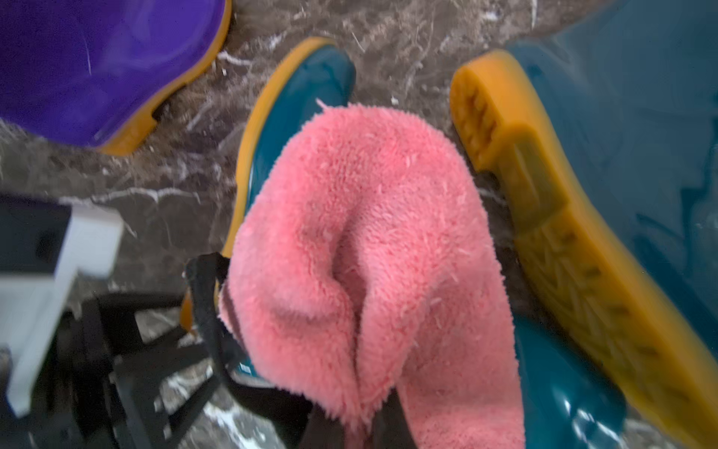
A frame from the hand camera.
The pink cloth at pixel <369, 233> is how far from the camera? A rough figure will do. 81 millimetres
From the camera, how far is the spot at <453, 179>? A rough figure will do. 82 millimetres
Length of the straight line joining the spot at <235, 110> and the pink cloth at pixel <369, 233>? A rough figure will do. 275 millimetres
